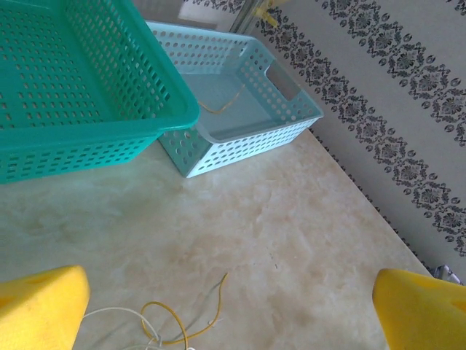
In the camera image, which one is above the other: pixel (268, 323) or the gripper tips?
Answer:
The gripper tips
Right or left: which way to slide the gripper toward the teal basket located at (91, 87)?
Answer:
Left
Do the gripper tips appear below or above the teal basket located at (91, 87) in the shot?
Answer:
Below
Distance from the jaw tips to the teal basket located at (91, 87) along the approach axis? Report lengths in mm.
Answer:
306 mm
